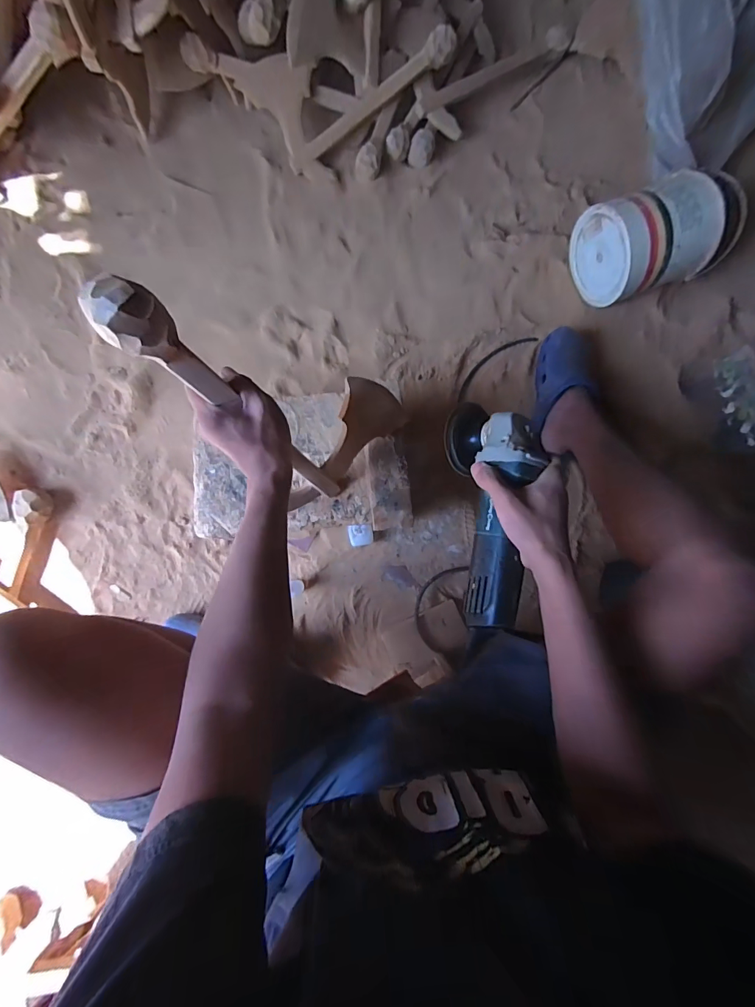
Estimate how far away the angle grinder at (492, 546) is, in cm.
49.7
